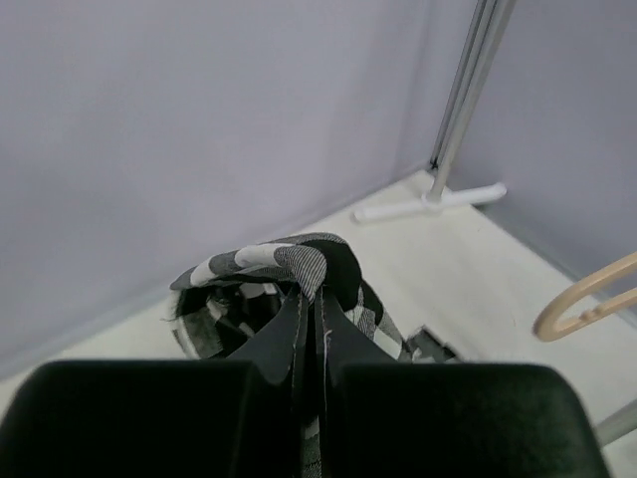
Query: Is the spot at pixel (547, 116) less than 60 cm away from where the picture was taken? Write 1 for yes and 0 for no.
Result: 0
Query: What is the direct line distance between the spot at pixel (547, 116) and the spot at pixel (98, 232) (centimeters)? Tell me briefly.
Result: Around 82.9 cm, point to point.
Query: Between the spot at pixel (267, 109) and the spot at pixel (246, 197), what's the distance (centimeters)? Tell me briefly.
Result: Around 17.0 cm.
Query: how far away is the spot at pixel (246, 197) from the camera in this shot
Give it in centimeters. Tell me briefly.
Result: Close to 70.7 cm.
